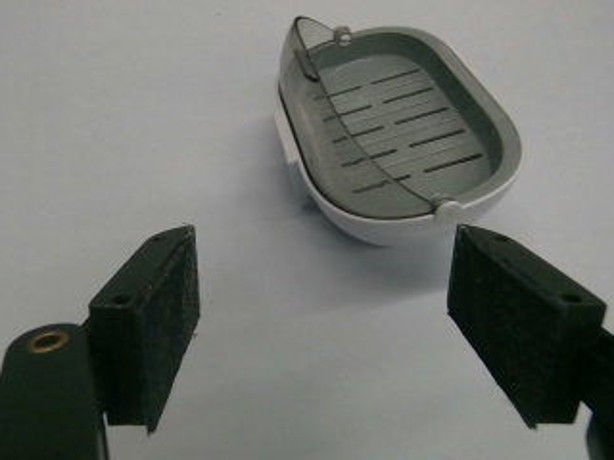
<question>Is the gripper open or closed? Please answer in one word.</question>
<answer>Open</answer>
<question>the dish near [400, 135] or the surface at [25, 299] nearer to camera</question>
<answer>The surface at [25, 299].</answer>
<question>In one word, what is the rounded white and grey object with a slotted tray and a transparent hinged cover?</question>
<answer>Dish</answer>
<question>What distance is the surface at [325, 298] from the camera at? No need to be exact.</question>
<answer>About 0.18 meters.</answer>
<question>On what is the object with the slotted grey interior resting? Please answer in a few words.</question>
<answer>On a plain, pale surface</answer>
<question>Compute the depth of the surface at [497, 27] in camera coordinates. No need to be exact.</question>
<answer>About 0.35 meters.</answer>
